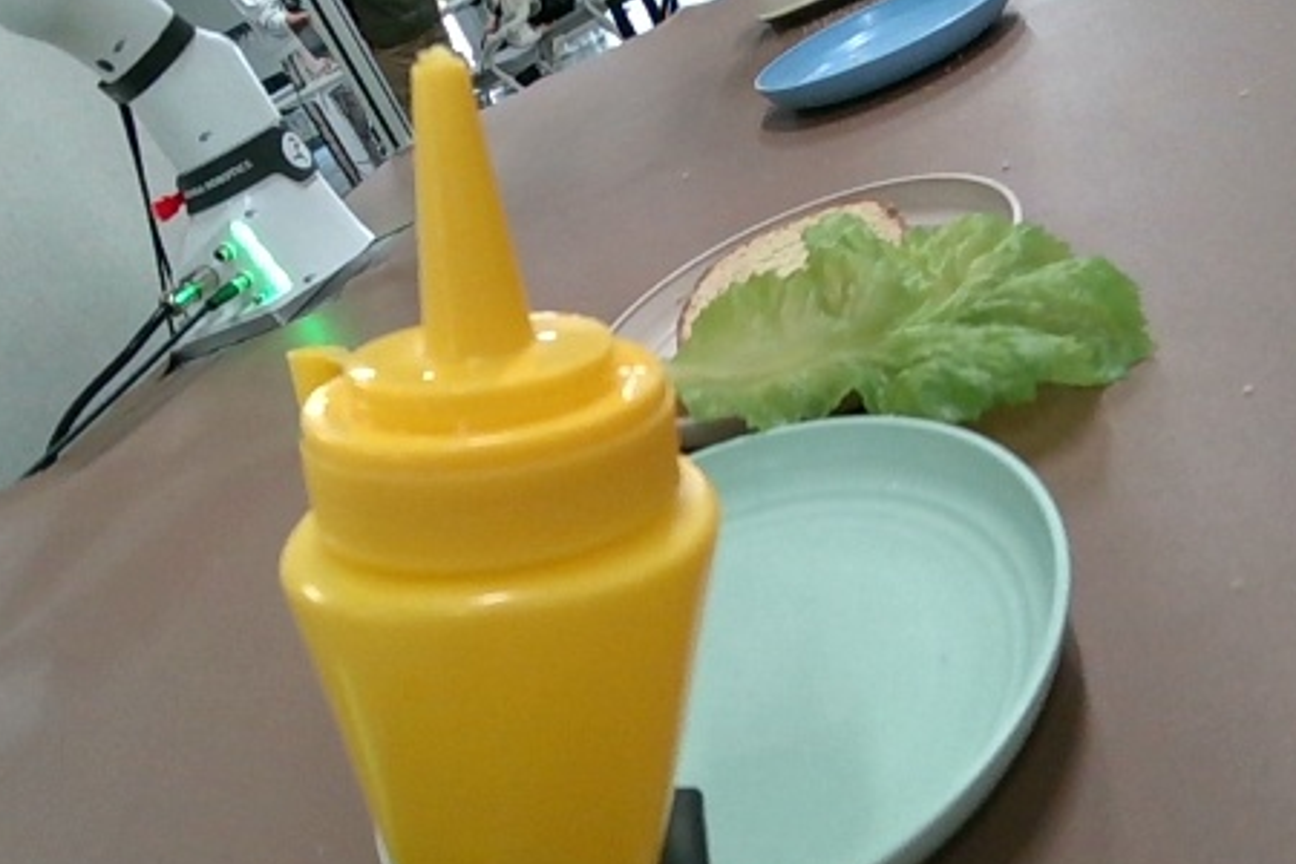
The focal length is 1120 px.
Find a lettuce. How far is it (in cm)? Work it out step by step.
Pixel: (974, 312)
Opposite edges: (691, 325), (1140, 312)
Apparent size = √((1140 − 691)² + (325 − 312)²) = 449 px
Physical size ≈ 15.5 cm
Distance = focal length × physical size / apparent size = 1120 × 15.5 / 449 = 38.7 cm
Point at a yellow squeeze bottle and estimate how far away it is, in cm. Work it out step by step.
Pixel: (493, 571)
Opposite edges: (282, 584), (699, 602)
Apparent size = √((699 − 282)² + (602 − 584)²) = 417 px
Physical size ≈ 3.9 cm
Distance = focal length × physical size / apparent size = 1120 × 3.9 / 417 = 10.5 cm
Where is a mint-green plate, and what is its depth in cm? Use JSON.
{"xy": [885, 617], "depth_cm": 31.1}
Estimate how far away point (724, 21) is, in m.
1.359
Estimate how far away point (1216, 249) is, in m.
0.406
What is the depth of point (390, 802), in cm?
11.0
